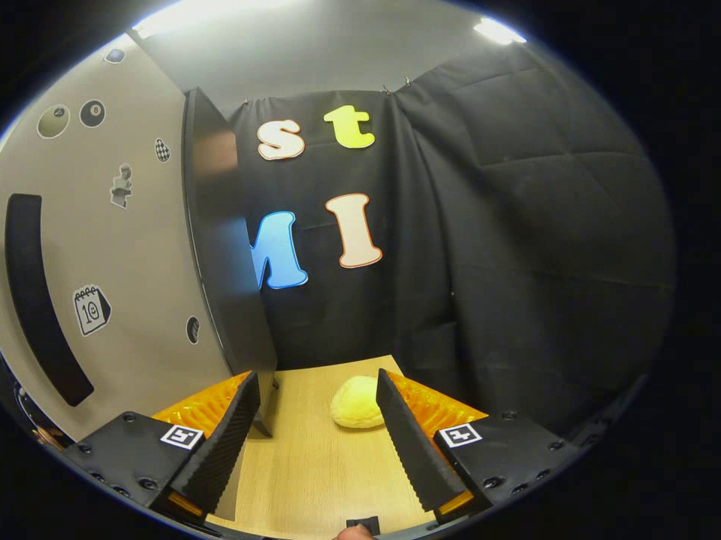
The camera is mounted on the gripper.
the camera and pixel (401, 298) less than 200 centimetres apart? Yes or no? yes
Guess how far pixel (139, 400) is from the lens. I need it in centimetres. 12.0 centimetres
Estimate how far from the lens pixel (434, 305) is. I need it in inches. 34.0 inches
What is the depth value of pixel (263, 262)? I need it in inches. 31.5 inches
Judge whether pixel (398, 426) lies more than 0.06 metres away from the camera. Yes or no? yes
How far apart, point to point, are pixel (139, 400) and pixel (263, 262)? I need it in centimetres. 71.7 centimetres
